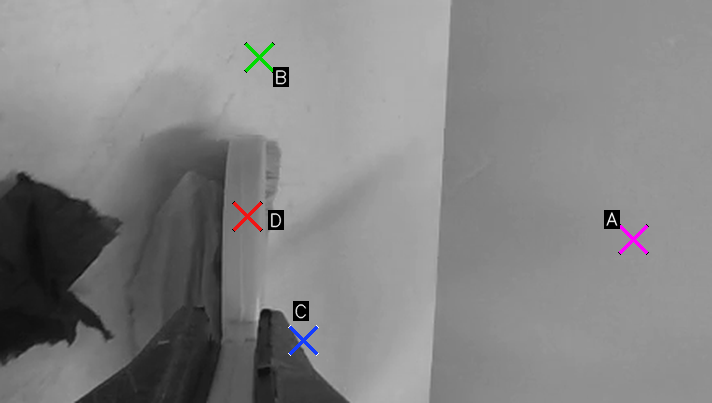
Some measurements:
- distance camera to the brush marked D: 0.13 meters
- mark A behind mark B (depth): 0.21 meters
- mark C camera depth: 0.32 meters
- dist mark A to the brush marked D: 0.38 meters
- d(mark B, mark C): 0.13 meters
